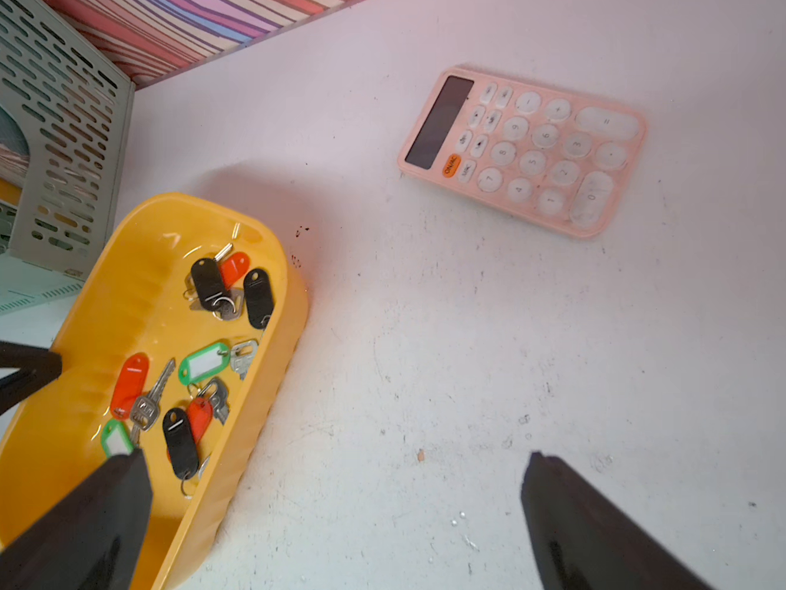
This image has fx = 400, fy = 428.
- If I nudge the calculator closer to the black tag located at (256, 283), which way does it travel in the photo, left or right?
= left
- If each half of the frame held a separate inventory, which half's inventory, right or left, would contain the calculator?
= right
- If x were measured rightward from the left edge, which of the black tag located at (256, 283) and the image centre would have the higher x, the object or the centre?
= the centre
